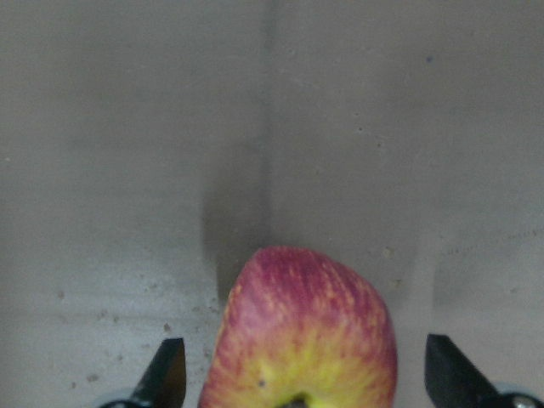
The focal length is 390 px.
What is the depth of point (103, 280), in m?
0.156
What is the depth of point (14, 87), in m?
0.146
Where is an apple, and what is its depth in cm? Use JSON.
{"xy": [304, 340], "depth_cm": 10.1}
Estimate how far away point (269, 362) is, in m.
0.100
